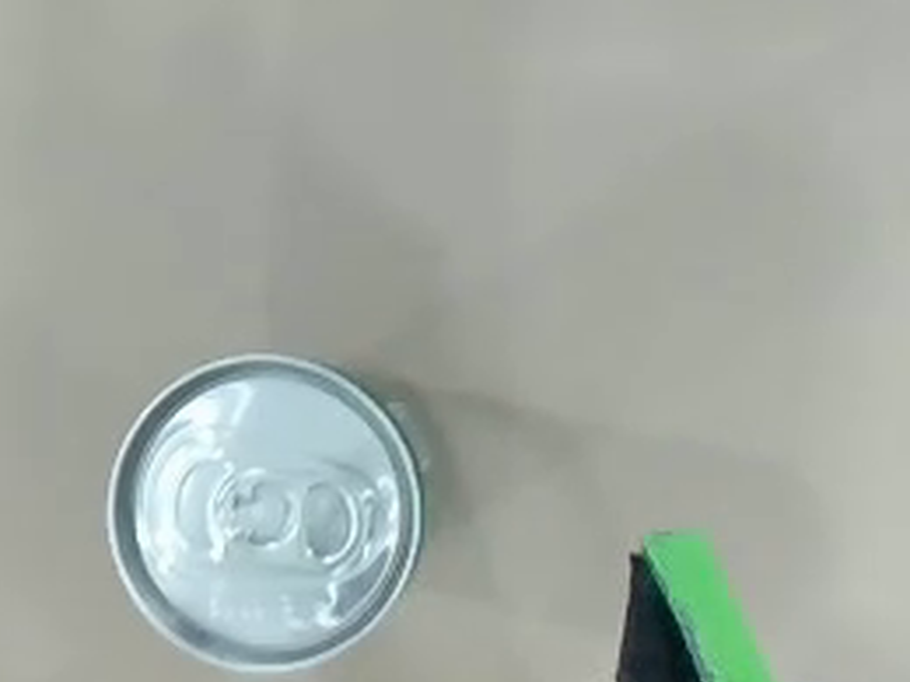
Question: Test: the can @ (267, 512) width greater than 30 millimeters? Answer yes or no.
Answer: yes

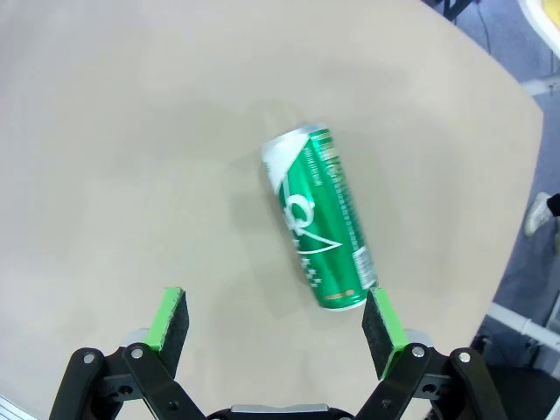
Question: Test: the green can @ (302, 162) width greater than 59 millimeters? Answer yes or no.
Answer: no

